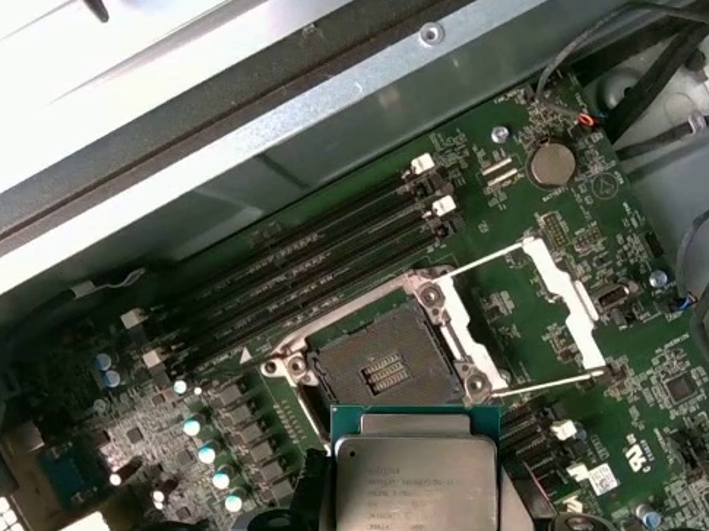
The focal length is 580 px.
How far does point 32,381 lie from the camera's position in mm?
289

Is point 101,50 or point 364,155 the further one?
point 101,50

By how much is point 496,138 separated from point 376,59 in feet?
0.52

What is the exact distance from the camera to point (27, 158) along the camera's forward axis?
1.020 ft

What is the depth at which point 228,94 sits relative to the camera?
0.407 ft

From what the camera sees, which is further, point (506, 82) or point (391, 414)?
point (506, 82)

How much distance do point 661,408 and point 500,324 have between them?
0.291ft

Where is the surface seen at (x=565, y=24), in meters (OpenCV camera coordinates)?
(0.077, -0.089, 0.210)

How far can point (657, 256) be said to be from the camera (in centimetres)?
26.3

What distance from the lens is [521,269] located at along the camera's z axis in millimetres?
272

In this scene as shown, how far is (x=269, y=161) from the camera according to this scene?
188mm

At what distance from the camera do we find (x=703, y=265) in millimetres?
279

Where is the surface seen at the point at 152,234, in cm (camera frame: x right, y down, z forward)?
(-7.8, -1.2, 22.8)

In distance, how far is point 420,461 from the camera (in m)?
0.15

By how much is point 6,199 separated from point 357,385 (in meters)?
0.18

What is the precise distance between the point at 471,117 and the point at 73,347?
0.726 ft

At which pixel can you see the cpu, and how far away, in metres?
(414, 509), 0.147 metres

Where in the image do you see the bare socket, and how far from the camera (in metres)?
(386, 362), 0.273 metres
